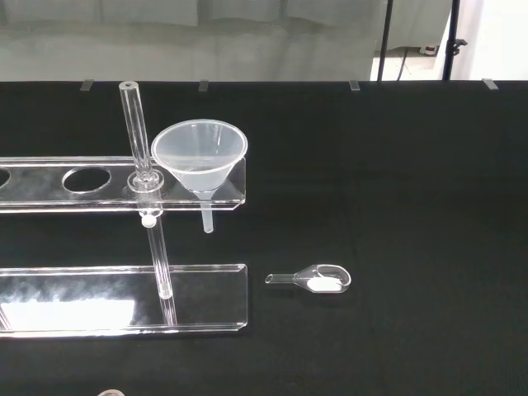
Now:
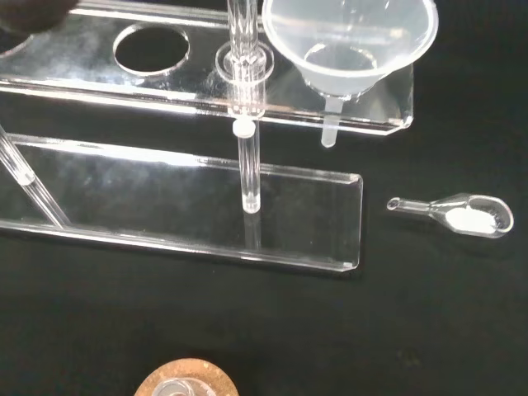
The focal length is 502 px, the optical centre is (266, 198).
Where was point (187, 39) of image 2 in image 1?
[109, 172]
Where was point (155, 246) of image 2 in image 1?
[94, 334]
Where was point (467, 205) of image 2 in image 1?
[318, 273]
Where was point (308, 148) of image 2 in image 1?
[207, 251]
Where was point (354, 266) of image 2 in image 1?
[244, 324]
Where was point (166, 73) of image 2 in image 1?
[96, 191]
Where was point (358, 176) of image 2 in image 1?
[243, 265]
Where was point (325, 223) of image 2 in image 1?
[222, 299]
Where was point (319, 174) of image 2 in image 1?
[216, 267]
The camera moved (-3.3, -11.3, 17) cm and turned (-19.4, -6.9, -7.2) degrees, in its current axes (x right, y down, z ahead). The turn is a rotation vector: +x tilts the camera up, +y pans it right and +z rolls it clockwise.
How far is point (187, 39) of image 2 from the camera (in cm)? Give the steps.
In image 1: (109, 172)
Lens distortion: small
Without the rotation = (109, 172) rotated by (19.4, 6.9, 7.2) degrees = (179, -22)
Shift in y = -22 - 39 = -61 px
Pixels from centre = -22 - 198 = -220 px
Depth = (focal length * move down - pixels from centre * move ahead) / shift = (502 * (-11.3) - (-220) * 17) / (-61) = (-5672.6 - (-3740)) / (-61) = -1932.6 / (-61) = 31.7 cm
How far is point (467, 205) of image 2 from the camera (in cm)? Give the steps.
In image 1: (318, 273)
Lens distortion: small
Without the rotation = (318, 273) rotated by (19.4, 6.9, 7.2) degrees = (382, 111)
Shift in y = 111 - 205 = -94 px
Pixels from centre = 111 - 198 = -87 px
Depth = (focal length * move down - pixels from centre * move ahead) / shift = (502 * (-11.3) - (-87) * 17) / (-94) = (-5672.6 - (-1479)) / (-94) = -4193.6 / (-94) = 44.6 cm
